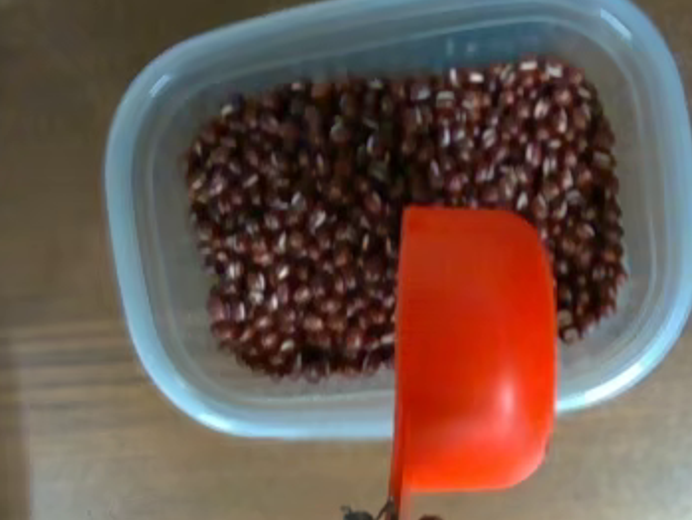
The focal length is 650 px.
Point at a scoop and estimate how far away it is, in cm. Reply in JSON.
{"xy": [474, 409], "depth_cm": 10.6}
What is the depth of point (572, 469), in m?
0.245
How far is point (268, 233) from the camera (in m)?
0.199
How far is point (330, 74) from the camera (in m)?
0.193
